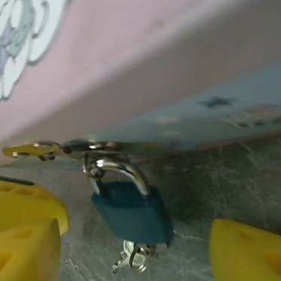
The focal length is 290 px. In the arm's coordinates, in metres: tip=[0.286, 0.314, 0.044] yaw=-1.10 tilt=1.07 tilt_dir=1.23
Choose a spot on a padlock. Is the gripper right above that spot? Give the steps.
Padlock: at (134, 214)
Where the gripper would land: (149, 232)
Offset right in the picture ≈ -0.002 m
Offset up in the picture ≈ 0.005 m
Picture right, in the arm's axes = (cos(yaw), sin(yaw)) = (cos(-1.10), sin(-1.10)) = (0.454, -0.891)
Picture up, in the arm's axes = (-sin(yaw), cos(yaw)) = (0.891, 0.454)
Move = offset right · picture right + offset up · picture up = -0.002 · (0.454, -0.891) + 0.005 · (0.891, 0.454) = (0.004, 0.004) m
New position = tip + move = (0.286, 0.314) + (0.004, 0.004) = (0.290, 0.318) m
Length of the move = √(0.004² + 0.004²) = 0.006 m
Lined up (within 0.02 m)? 0.006 < 0.02, so yes
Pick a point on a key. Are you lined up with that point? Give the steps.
Key: at (133, 255)
Where the gripper would land: (149, 232)
Offset right in the picture ≈ -0.037 m
Offset up in the picture ≈ -0.016 m
Picture right, in the arm's axes = (cos(yaw), sin(yaw)) = (cos(-1.10), sin(-1.10)) = (0.454, -0.891)
Picture up, in the arm's axes = (-sin(yaw), cos(yaw)) = (0.891, 0.454)
Move = offset right · picture right + offset up · picture up = -0.037 · (0.454, -0.891) + (-0.016) · (0.891, 0.454) = (-0.031, 0.026) m
New position = tip + move = (0.286, 0.314) + (-0.031, 0.026) = (0.255, 0.340) m
Length of the move = √((-0.031)² + 0.026²) = 0.040 m
Lined up (within 0.02 m)? 0.040 ≥ 0.02, so no
